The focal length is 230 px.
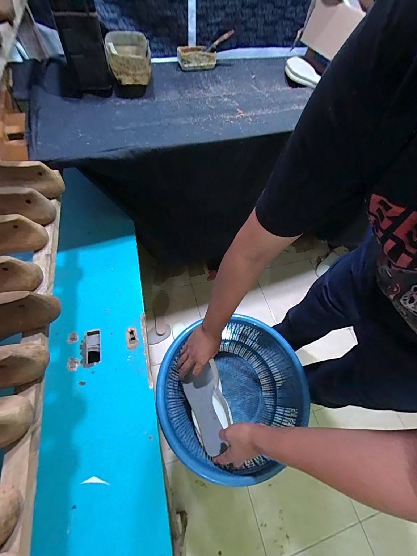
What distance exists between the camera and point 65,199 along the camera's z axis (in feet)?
2.086

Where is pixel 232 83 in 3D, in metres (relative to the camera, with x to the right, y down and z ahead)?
(0.081, -0.650, 0.781)

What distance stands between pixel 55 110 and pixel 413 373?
3.438ft

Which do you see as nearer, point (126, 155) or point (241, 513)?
point (126, 155)

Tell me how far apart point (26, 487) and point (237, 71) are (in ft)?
3.766

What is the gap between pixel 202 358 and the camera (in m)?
0.597

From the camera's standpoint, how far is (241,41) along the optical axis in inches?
36.60

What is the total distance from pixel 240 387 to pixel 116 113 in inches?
35.36

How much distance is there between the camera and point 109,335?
624 millimetres

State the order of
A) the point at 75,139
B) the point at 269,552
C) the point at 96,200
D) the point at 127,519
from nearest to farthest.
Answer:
1. the point at 127,519
2. the point at 75,139
3. the point at 96,200
4. the point at 269,552

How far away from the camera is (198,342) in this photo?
612 millimetres

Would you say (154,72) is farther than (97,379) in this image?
Yes

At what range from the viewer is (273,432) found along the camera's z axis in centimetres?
43.3

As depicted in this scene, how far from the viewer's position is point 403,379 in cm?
49.1

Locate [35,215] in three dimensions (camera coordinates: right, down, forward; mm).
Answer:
(-338, -123, 456)

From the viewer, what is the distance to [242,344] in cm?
77.5

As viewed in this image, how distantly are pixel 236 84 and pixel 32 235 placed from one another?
788mm

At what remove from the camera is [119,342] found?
24.22 inches

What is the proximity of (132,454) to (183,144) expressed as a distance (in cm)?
74.7

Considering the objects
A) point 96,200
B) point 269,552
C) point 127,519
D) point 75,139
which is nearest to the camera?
point 127,519

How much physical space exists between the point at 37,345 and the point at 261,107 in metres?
0.838

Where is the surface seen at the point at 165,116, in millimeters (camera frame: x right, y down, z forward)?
(-121, -456, 658)

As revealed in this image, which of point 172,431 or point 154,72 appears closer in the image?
point 172,431
